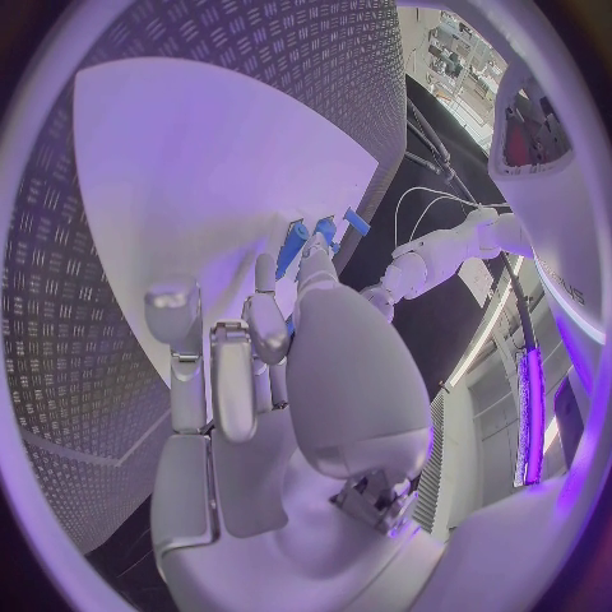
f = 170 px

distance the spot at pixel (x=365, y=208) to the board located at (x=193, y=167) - 0.445 m.
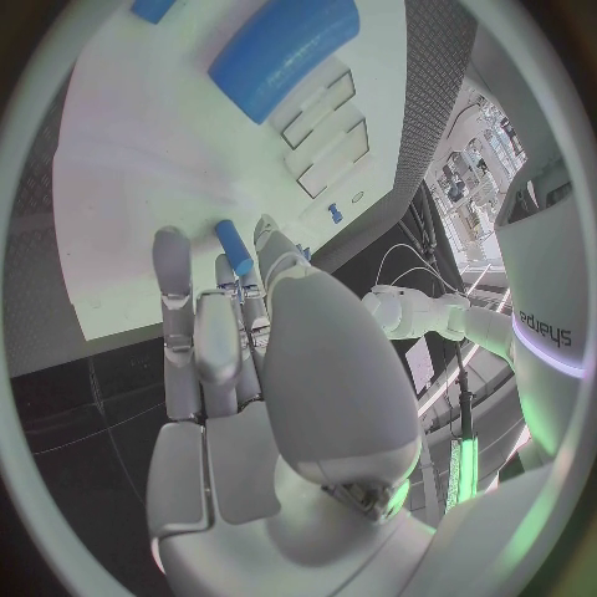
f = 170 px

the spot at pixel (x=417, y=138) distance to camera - 0.162 m.
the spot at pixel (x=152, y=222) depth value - 0.090 m.
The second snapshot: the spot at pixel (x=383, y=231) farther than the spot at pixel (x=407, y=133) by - 0.435 m.
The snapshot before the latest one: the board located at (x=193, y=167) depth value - 0.053 m.
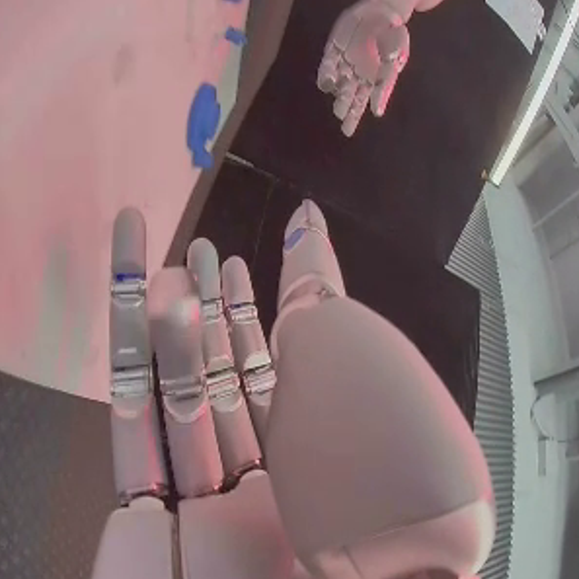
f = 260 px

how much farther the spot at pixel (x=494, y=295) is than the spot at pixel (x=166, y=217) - 1.259 m.
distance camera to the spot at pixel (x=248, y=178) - 0.962 m.
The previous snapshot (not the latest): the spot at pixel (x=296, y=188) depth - 0.152 m.
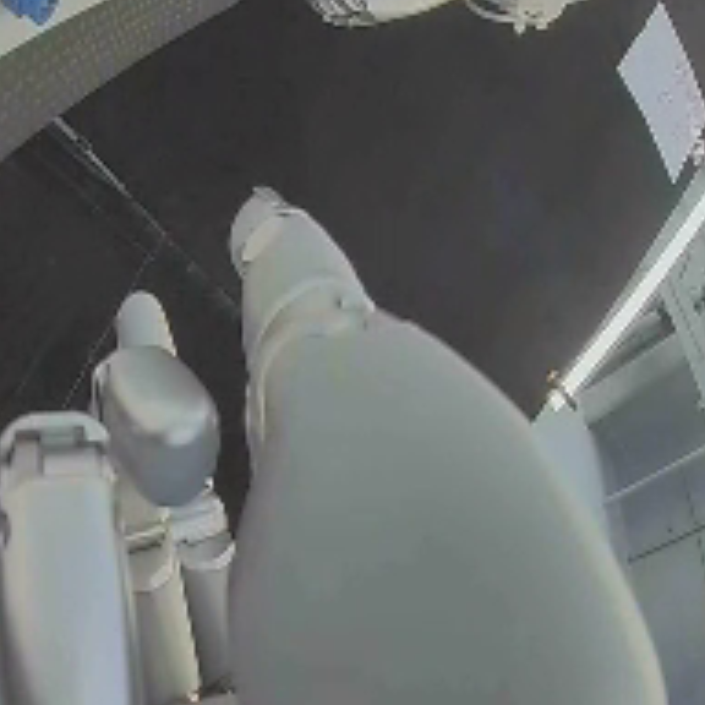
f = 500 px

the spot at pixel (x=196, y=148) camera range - 0.840 m.
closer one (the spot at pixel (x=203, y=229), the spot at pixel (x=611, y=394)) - The spot at pixel (x=203, y=229).
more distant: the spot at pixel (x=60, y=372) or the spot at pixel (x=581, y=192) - The spot at pixel (x=581, y=192).
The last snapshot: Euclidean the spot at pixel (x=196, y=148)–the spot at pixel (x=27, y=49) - 0.652 m.
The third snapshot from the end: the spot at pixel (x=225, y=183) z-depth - 0.106 m.
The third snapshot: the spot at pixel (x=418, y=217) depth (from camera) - 1.093 m.
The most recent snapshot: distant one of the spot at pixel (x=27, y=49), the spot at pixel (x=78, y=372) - The spot at pixel (x=78, y=372).
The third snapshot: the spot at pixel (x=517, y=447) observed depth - 1.217 m.
